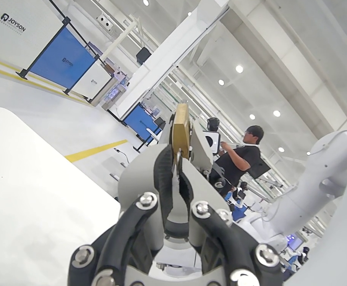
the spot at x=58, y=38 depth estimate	299 centimeters
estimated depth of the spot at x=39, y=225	32 centimeters
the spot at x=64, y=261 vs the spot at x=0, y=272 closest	the spot at x=0, y=272
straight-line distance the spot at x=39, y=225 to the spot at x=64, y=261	8 centimeters
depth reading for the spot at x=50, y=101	294 centimeters
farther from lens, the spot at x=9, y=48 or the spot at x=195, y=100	the spot at x=195, y=100
